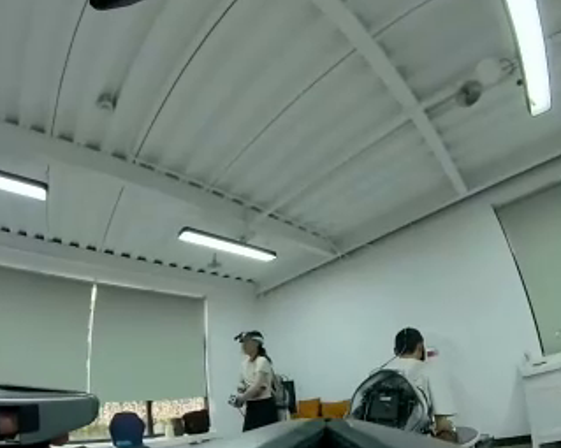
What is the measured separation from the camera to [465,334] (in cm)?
205.6

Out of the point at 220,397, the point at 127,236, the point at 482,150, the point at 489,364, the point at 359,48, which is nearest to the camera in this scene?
the point at 359,48

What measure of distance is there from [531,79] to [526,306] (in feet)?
6.325

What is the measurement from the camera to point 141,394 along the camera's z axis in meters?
2.943

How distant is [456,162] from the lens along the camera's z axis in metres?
2.323

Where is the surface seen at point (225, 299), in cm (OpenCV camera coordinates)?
(-92.4, 121.0, 428.3)

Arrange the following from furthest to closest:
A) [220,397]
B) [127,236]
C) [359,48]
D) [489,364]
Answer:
[220,397] > [127,236] > [489,364] > [359,48]

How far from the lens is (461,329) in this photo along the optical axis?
210.4cm

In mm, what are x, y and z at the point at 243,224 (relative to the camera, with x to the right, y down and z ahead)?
(-371, -4, 2735)

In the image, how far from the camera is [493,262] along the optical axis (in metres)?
2.118

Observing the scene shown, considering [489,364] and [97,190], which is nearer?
[489,364]

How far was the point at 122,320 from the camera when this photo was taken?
3290mm

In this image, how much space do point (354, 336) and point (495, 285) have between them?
5.806 ft

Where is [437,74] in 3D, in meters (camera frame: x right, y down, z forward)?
(1.013, -1.098, 1.614)

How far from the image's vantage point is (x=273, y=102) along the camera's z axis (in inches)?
73.32

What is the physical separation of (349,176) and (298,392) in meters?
3.071

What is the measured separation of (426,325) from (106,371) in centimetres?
394.8

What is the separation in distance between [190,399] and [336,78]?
413.4 centimetres

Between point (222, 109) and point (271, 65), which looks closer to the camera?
point (271, 65)

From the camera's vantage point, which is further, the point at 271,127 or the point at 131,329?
the point at 131,329

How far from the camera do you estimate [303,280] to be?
13.160 feet

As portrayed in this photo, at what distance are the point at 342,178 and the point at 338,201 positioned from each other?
0.368m

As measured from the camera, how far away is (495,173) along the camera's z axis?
222.5 centimetres
